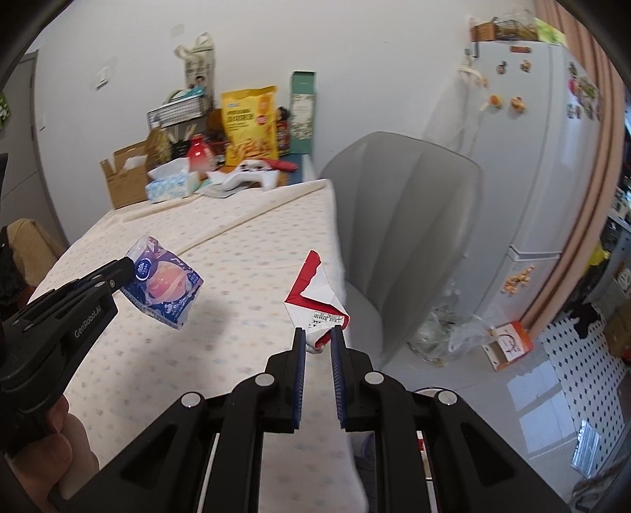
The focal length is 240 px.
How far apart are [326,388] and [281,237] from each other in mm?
272

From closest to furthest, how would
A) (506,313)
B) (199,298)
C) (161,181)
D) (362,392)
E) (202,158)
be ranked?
(362,392)
(199,298)
(161,181)
(202,158)
(506,313)

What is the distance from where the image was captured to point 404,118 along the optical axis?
864 mm

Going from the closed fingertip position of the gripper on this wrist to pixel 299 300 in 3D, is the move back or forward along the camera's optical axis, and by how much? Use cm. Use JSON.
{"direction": "forward", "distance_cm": 3.0}

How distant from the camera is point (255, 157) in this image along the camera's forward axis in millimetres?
761

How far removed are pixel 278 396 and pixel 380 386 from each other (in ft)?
0.110

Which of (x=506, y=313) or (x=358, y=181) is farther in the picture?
(x=506, y=313)

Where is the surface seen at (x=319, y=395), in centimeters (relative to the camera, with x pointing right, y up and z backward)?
(0.4, -11.9, -21.1)

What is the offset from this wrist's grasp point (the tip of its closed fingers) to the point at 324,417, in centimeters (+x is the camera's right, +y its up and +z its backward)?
(0.7, -9.8, -6.4)

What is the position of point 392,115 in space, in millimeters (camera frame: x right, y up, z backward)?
(335, 676, -860)

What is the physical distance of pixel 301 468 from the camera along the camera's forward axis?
0.507 ft

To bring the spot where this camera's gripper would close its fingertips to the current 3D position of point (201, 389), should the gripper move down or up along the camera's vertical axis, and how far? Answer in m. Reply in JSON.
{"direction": "down", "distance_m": 0.084}

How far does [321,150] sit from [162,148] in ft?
2.142

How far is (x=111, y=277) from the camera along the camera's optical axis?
4.58 inches

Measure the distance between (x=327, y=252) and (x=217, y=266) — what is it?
177mm

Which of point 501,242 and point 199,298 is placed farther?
point 501,242

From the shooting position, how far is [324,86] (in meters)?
0.775

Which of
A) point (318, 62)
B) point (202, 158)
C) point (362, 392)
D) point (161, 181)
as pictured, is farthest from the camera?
point (318, 62)

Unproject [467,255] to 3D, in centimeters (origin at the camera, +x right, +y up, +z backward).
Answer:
(72.7, 7.4, -99.8)

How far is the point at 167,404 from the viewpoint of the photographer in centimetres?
18.6

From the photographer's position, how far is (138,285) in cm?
14.8

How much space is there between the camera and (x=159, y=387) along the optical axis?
199 millimetres

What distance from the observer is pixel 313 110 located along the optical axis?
2.603 ft

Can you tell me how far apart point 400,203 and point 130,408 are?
0.658 m

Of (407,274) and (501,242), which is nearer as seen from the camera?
(407,274)

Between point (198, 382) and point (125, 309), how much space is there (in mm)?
182

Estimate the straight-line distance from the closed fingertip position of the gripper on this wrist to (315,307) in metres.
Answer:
0.030
